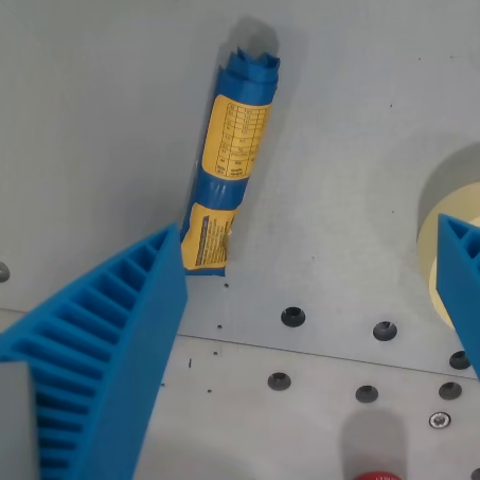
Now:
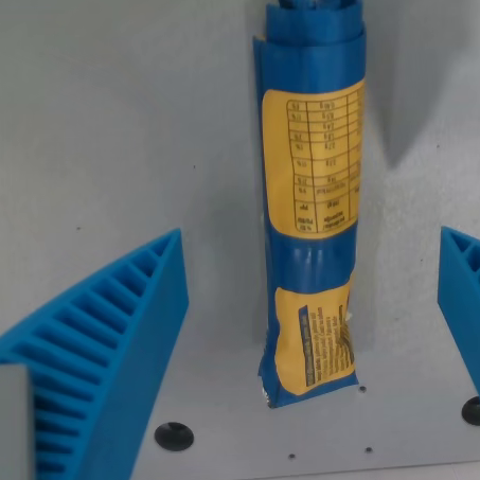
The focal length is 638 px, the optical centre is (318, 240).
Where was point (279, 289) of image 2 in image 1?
[195, 203]
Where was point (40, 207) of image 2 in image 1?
[68, 119]
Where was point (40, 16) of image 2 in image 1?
[108, 18]
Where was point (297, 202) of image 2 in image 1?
[219, 157]
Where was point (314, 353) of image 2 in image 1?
[205, 245]
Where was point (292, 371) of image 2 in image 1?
[190, 254]
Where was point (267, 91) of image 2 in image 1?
[219, 95]
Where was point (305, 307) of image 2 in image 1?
[208, 217]
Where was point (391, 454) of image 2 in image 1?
[233, 333]
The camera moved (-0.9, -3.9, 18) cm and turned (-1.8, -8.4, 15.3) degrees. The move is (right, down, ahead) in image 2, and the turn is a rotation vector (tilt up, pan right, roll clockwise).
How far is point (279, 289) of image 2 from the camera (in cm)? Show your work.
In image 1: (195, 203)
Lens distortion: small
Without the rotation = (195, 203) rotated by (1.8, 8.4, -15.3) degrees = (281, 205)
Parallax in y = 205 − 289 = -84 px
Pixels from centre = 205 − 240 = -35 px
Depth = (focal length × move down − pixels from centre × move ahead) / parallax = (638 × (-3.9) − (-35) × 18) / (-84) = (-2488.2 − (-630)) / (-84) = -1858.2 / (-84) = 22.1 cm
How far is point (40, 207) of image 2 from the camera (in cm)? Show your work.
In image 1: (68, 119)
Lens distortion: small
Without the rotation = (68, 119) rotated by (1.8, 8.4, -15.3) degrees = (145, 160)
Parallax in x = 145 − 40 = 105 px
Pixels from centre = 145 − 318 = -173 px
Depth = (focal length × move right − pixels from centre × move ahead) / parallax = (638 × (-0.9) − (-173) × 18) / 105 = (-574.2 − (-3114)) / 105 = 2539.8 / 105 = 24.2 cm
